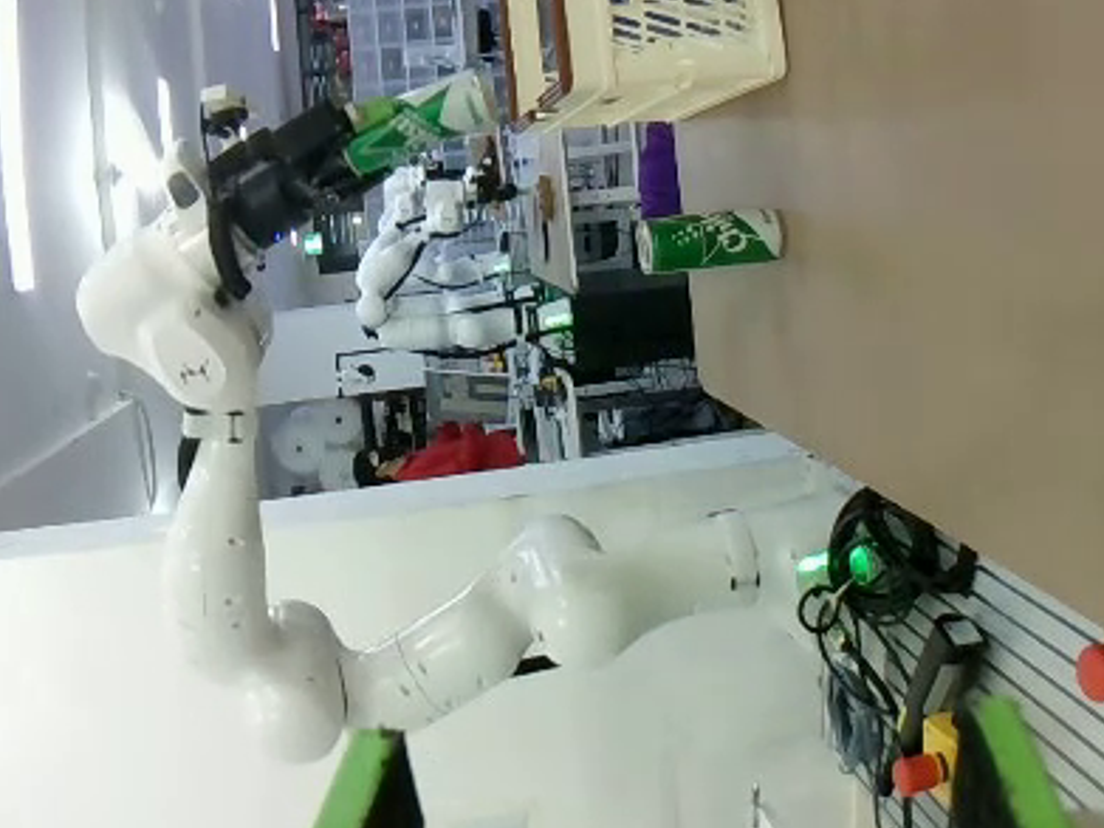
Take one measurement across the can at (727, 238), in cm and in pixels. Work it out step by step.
Actual size ~ 13.6 cm
Edge pixels: (636, 248), (780, 233)
Size in pixels = sqrt((780 - 636)**2 + (248 - 233)**2) = 145 px
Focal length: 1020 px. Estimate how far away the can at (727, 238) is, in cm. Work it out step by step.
Distance from the camera = focal length * actual size / size in pixels = 1020 * 13.6 / 145 = 95.7 cm
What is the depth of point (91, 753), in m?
1.952
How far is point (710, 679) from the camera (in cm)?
225.3
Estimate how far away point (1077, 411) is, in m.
0.538
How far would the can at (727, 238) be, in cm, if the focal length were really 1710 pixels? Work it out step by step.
Distance from the camera = focal length * actual size / size in pixels = 1710 * 13.6 / 145 = 160.4 cm
